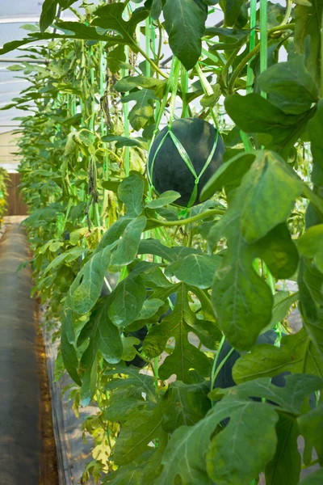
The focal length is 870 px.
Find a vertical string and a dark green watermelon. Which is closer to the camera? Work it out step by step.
Vertical string: pixel (126, 126), depth ≈ 292.4 cm
Dark green watermelon: pixel (177, 166), depth ≈ 214.8 cm
Depths: 214.8 < 292.4
Closer to the camera: dark green watermelon
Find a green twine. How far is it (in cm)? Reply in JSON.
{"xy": [173, 136], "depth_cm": 214.1}
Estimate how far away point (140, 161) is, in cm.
335.7
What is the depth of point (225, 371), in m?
1.90
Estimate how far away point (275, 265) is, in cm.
142.2
